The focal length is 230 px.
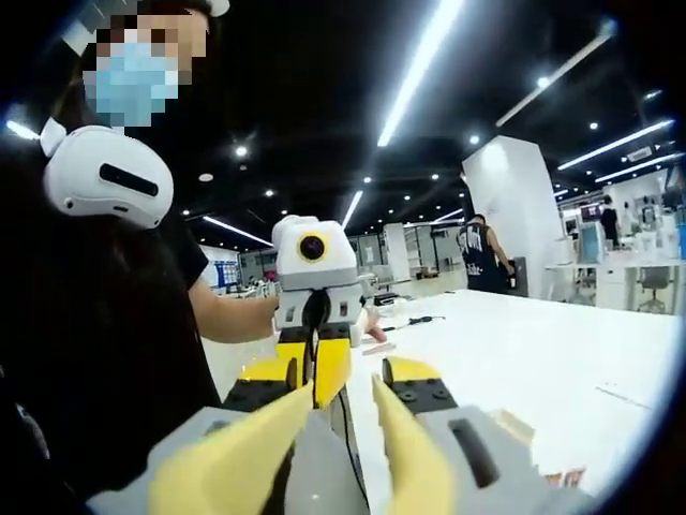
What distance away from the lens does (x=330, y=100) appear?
2.010m

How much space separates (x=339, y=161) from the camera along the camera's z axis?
3.257 m

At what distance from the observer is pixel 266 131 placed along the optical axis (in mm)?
2369

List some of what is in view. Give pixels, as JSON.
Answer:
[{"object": "table", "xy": [535, 355]}]

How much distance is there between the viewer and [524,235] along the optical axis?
213.6cm

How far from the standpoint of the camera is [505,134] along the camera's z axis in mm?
2190

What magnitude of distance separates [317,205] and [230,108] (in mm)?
2942

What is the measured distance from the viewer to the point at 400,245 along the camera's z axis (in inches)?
208.61

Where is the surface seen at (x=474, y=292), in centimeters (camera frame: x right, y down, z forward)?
(109.8, 26.4, 159.6)

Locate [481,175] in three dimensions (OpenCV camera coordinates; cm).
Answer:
(211.3, -124.7, 270.6)

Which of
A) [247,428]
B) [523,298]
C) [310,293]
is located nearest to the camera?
[247,428]

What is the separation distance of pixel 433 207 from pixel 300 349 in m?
5.331

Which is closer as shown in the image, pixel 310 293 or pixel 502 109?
pixel 310 293

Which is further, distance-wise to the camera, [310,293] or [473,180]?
[473,180]

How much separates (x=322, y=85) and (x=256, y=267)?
158.11 inches

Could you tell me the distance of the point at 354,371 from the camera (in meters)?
0.738

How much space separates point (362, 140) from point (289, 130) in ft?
3.250

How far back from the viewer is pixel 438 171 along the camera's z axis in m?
3.438
